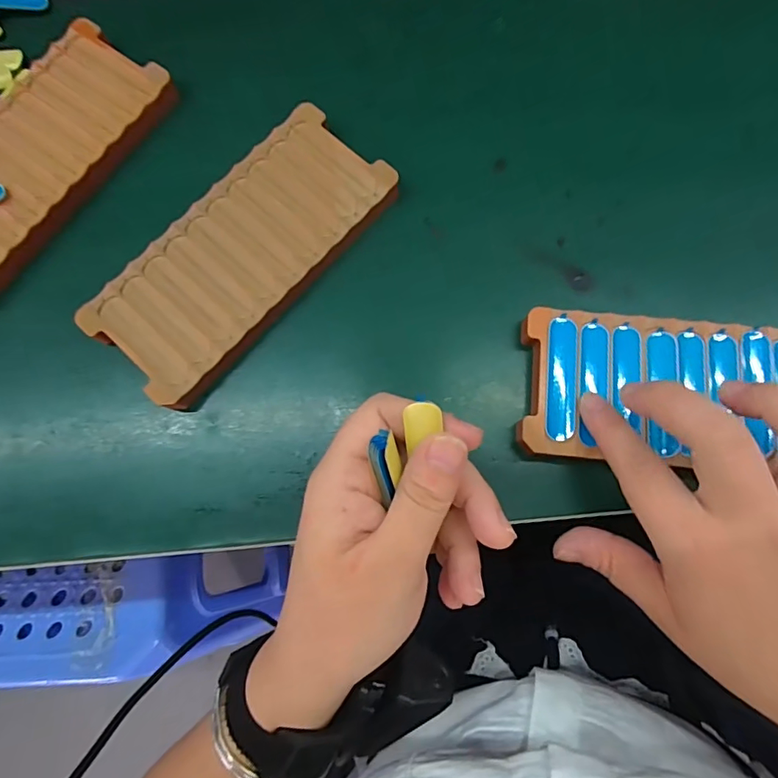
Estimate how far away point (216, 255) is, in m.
0.262
